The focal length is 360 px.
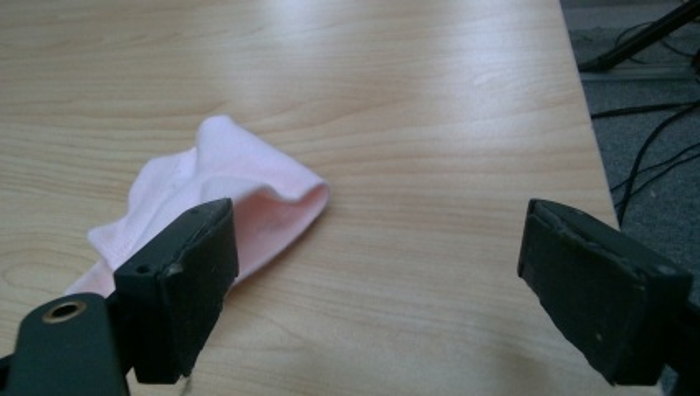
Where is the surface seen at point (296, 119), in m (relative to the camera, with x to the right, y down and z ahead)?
(-0.029, -0.045, 0.202)

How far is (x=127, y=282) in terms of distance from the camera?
6.3 centimetres

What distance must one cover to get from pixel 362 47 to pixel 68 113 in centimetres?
21.3

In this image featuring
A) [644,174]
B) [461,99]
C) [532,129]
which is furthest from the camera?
[644,174]

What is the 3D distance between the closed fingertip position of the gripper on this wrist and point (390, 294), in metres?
0.03

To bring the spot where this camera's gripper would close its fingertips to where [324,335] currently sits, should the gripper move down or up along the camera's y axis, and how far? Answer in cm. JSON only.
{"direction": "down", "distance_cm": 3.9}

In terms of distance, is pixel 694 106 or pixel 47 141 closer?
pixel 47 141

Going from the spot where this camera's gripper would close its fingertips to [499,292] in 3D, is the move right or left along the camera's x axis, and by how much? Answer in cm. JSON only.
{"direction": "right", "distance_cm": 4.3}

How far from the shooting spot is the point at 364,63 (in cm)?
22.7

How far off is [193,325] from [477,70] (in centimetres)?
19.4

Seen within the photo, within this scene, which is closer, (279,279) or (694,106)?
(279,279)

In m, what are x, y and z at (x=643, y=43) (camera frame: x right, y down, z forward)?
(0.886, -0.467, 1.070)

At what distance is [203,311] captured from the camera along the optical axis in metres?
0.08

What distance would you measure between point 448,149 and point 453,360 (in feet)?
0.31

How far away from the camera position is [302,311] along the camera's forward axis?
0.426 ft

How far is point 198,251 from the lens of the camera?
0.07 meters

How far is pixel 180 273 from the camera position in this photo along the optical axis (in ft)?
0.22

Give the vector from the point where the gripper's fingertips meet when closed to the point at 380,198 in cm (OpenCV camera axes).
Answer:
(0.5, -0.8, 4.4)

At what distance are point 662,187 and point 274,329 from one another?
1.11 m

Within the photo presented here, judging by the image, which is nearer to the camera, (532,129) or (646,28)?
(532,129)

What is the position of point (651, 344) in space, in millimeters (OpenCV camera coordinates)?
(53, 26, 63)

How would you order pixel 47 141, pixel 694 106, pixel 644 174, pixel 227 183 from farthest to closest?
1. pixel 694 106
2. pixel 644 174
3. pixel 47 141
4. pixel 227 183

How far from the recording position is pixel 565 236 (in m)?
0.07

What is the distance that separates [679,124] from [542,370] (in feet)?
4.19

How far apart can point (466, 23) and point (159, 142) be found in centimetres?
20.8

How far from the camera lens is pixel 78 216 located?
182 millimetres

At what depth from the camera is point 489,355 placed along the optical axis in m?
0.11
